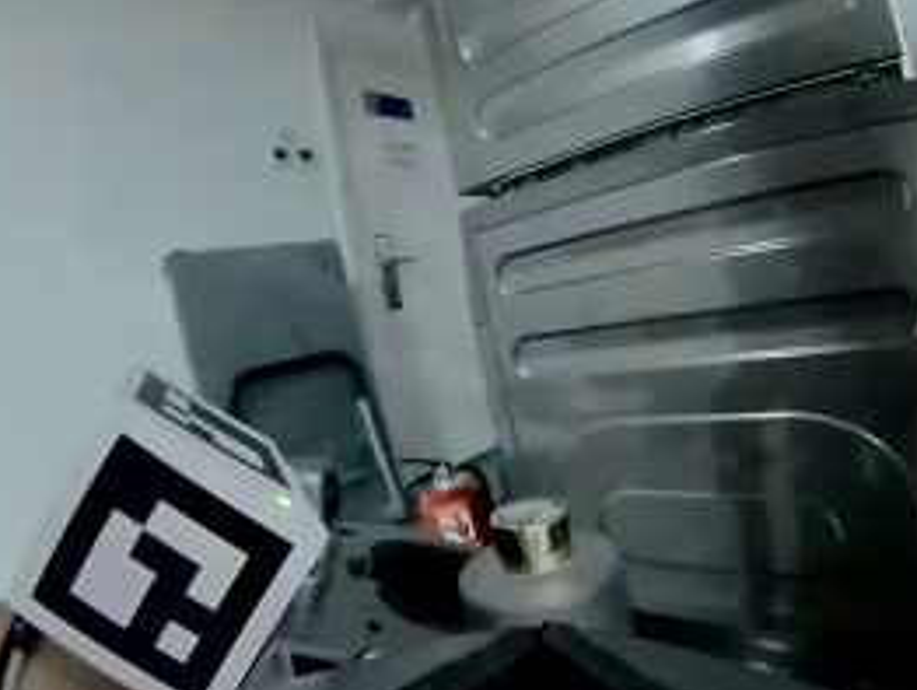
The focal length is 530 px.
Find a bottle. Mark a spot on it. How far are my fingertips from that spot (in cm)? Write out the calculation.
Where the fingertips would meet: pixel (499, 622), depth ~ 10.7 cm
Bottle: pixel (540, 576), depth ~ 18.8 cm
Forward = object depth - fingertip depth = 18.8 - 10.7 = 8.1 cm
Right of the fingertips ~ 1.0 cm
Down from the fingertips ~ 2.2 cm
Distance = sqrt(forward**2 + right**2 + down**2) = sqrt(8.1**2 + 1.0**2 + 2.2**2) = 8.5 cm
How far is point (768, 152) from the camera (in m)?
0.397
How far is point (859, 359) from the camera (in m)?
0.393
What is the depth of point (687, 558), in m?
0.523
